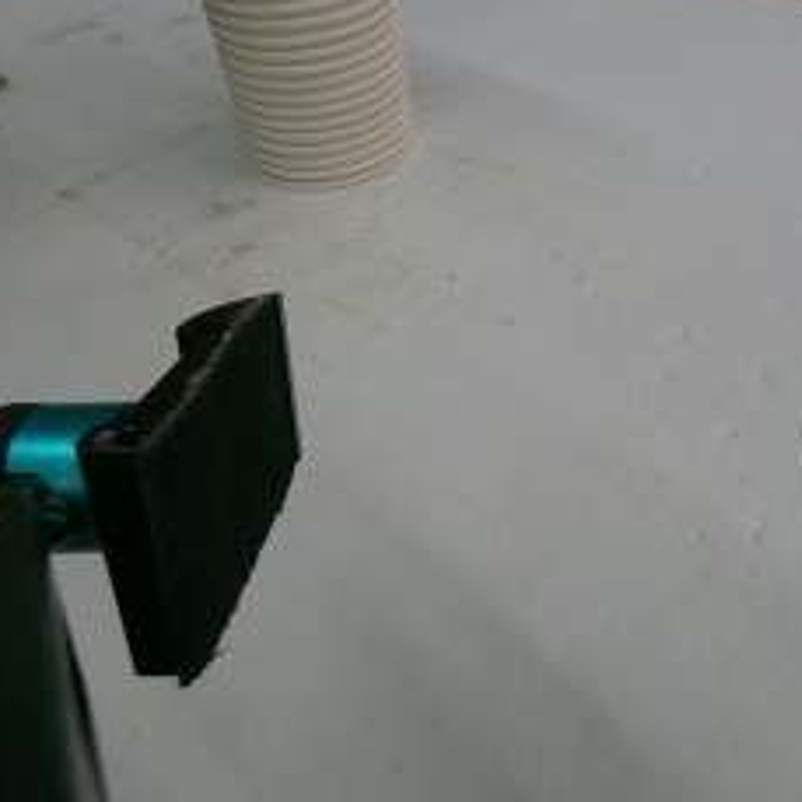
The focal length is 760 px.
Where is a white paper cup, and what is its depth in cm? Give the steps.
Location: (302, 19)
Edge pixels: (230, 80), (399, 52)
Size in pixels = sqrt((399 - 230)**2 + (80 - 52)**2) = 171 px
Actual size ~ 6.6 cm
Depth = focal length * actual size / size in pixels = 760 * 6.6 / 171 = 29.3 cm
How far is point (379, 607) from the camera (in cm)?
18.1
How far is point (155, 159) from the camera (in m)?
0.337
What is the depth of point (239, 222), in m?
0.298
